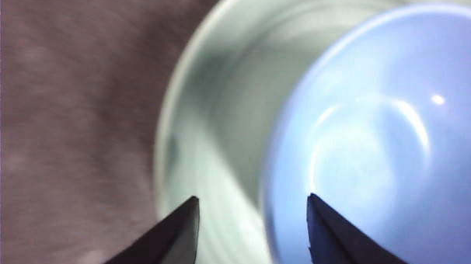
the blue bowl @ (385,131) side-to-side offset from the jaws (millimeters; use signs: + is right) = +66
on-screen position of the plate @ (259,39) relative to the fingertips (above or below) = above
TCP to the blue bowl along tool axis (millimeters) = 62
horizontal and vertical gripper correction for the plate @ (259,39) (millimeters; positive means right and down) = +2, -49
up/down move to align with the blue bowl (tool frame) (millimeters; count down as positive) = -3
